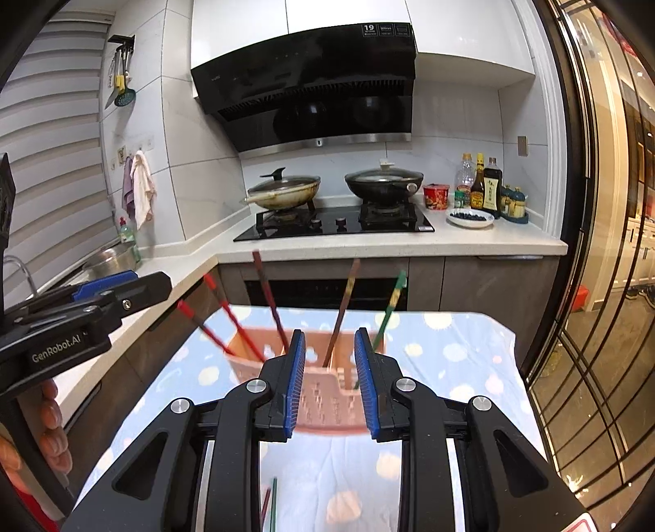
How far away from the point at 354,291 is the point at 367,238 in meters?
0.184

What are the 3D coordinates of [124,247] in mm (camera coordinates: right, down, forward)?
(-879, -117, 822)

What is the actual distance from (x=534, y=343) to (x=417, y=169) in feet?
3.364

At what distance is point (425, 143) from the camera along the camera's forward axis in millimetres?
1082

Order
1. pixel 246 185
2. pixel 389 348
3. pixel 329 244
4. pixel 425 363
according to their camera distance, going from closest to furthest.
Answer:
pixel 425 363 → pixel 389 348 → pixel 329 244 → pixel 246 185

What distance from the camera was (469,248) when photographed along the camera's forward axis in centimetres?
70.6

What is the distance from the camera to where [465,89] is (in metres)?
0.893

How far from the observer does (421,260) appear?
2.515ft

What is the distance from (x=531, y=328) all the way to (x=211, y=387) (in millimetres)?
1162

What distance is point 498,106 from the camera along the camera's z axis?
34.84 inches

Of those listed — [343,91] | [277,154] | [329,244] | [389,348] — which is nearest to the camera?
[389,348]

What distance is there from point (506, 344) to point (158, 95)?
4.307 ft

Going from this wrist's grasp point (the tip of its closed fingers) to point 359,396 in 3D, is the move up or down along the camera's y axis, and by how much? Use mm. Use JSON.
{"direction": "down", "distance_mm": 100}

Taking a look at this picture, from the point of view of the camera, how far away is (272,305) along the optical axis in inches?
11.55

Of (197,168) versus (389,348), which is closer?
(389,348)

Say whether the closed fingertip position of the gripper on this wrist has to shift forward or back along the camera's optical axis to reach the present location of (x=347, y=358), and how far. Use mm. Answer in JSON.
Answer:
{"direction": "forward", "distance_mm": 182}

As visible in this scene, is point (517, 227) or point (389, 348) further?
point (517, 227)

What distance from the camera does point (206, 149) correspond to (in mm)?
952

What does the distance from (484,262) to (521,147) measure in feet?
2.196

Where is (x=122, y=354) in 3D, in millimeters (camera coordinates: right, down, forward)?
(-507, 195, 446)

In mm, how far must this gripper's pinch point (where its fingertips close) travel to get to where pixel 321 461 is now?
251

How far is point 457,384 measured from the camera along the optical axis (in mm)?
350

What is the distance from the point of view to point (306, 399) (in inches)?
10.68

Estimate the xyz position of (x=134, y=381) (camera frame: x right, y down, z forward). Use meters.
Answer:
(-0.502, 0.274, 0.468)

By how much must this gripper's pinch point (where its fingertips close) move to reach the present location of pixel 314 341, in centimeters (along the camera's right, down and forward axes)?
(-1.9, 4.6, 17.8)

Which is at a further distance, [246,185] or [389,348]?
[246,185]

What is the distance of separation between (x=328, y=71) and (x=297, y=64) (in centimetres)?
11.9
